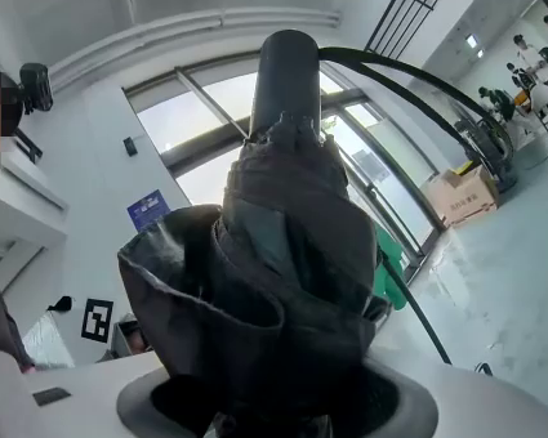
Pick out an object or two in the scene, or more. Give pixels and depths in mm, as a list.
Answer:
- black folded umbrella (284, 267): 71 mm

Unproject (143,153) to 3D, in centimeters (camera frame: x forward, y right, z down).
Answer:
(161.2, -120.0, -63.4)

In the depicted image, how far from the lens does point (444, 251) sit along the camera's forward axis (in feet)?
6.102

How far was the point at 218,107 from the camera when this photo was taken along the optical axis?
2.371 metres

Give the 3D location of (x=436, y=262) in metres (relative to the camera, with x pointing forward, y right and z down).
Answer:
(1.822, 1.888, 0.446)

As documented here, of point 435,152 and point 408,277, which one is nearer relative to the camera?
point 408,277

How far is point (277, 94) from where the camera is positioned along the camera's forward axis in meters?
0.112

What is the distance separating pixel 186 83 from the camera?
260.7 cm

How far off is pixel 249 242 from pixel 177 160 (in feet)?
7.100

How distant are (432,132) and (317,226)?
3.871 metres

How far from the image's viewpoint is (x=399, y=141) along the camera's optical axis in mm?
2912

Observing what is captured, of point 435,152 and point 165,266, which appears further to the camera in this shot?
point 435,152

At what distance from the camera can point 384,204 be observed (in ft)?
7.386

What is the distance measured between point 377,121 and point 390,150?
0.710 m

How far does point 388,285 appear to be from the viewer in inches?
25.85

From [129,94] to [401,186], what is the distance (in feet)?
13.813

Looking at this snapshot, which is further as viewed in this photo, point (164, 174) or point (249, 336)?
point (164, 174)

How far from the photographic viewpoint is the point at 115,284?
112.0 centimetres
